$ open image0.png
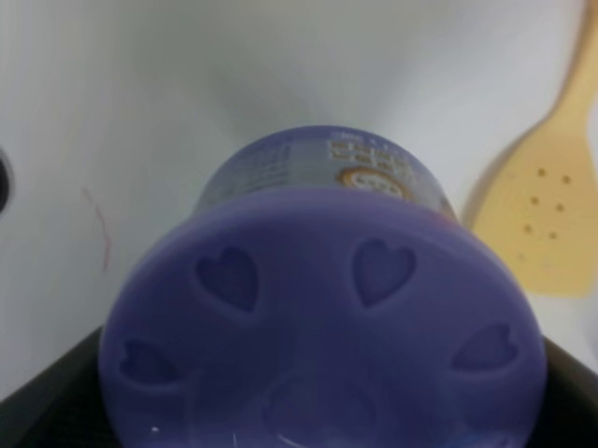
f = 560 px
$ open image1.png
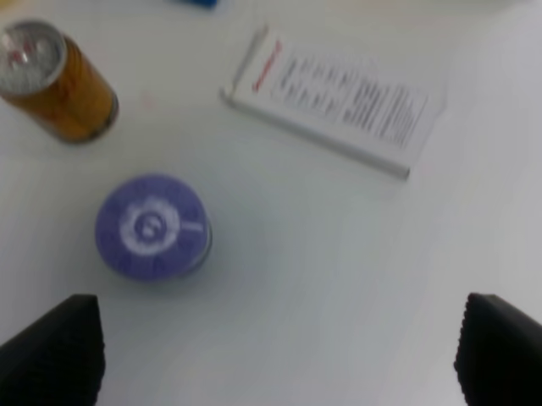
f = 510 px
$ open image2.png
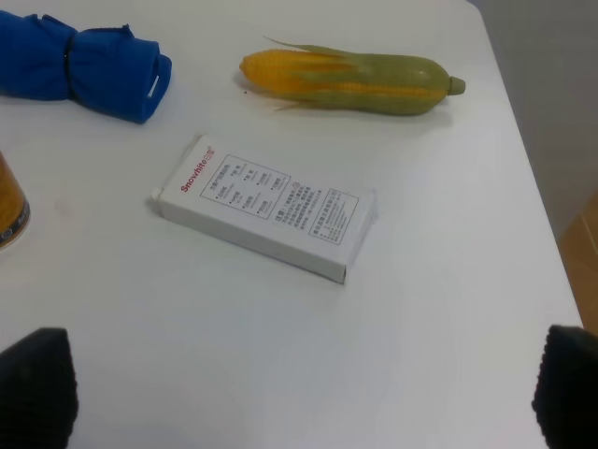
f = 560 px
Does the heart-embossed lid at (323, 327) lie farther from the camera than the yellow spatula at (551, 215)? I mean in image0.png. No
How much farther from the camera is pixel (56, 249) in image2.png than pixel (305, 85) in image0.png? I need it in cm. 23 cm
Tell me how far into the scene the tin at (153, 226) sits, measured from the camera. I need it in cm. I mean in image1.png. 35 cm
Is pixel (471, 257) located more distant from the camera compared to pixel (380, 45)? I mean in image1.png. No
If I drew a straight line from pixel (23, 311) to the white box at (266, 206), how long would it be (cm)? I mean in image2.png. 19 cm
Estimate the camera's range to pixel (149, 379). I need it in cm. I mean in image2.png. 37 cm
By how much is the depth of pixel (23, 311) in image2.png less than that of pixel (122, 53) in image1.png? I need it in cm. 6 cm
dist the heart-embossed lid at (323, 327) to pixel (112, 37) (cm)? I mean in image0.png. 15 cm
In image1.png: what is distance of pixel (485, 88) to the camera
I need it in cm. 42 cm
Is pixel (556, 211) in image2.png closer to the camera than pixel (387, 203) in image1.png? No
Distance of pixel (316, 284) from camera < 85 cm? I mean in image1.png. Yes
